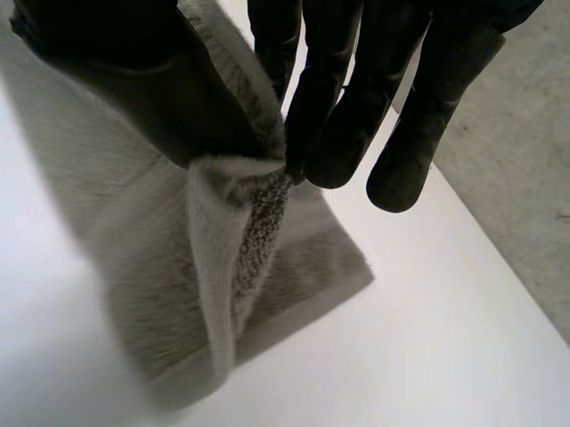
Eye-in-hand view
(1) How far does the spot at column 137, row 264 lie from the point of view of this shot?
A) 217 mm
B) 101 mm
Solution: A
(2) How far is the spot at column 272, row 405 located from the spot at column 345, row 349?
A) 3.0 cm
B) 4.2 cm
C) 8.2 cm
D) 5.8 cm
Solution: C
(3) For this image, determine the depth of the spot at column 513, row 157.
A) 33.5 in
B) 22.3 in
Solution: B
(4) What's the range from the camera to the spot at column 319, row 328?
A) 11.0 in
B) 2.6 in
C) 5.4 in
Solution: A
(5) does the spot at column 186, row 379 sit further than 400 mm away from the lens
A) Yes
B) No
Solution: B
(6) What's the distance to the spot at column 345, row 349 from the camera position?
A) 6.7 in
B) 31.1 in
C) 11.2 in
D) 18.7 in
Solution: C
